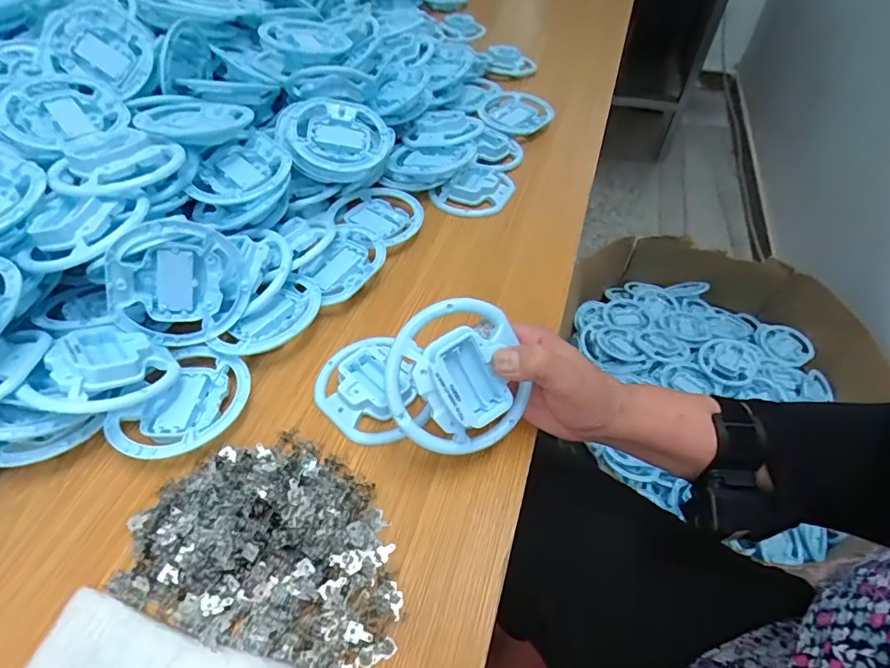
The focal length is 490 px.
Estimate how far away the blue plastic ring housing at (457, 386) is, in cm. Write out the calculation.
Edge pixels: (457, 297), (457, 455)
Actual size ≈ 10.4 cm
Size in pixels = 455 - 297 = 158 px
Depth = focal length * actual size / size in pixels = 490 * 10.4 / 158 = 32.3 cm
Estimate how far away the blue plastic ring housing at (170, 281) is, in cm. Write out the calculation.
Edge pixels: (105, 281), (252, 281)
Actual size ≈ 11.9 cm
Size in pixels = 252 - 105 = 147 px
Depth = focal length * actual size / size in pixels = 490 * 11.9 / 147 = 39.7 cm
